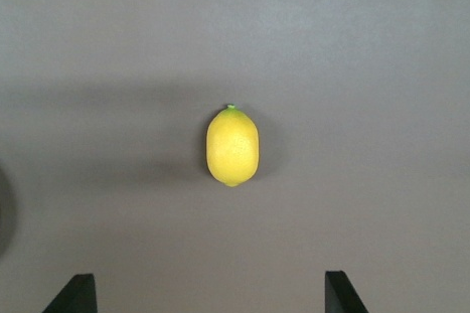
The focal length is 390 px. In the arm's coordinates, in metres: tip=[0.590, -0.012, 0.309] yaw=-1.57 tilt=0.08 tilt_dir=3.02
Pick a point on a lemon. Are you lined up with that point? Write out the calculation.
Lemon: at (232, 136)
Spot straight below the gripper: (226, 144)
Offset right in the image: about 0.007 m
Offset up in the image: about 0.009 m
Image right, in the arm's axes = (cos(yaw), sin(yaw)) = (cos(-1.57), sin(-1.57)) = (0.001, -1.000)
Image up, in the arm's axes = (-sin(yaw), cos(yaw)) = (1.000, 0.001)
Move = offset right * image right + offset up * image up = 0.007 * (0.001, -1.000) + 0.009 * (1.000, 0.001) = (0.009, -0.007) m
Target = tip + move = (0.590, -0.012) + (0.009, -0.007) = (0.599, -0.019) m
Length of the move = sqrt(0.009^2 + (-0.007)^2) = 0.011 m
Lined up (within 0.02 m)? 0.011 < 0.02, so yes
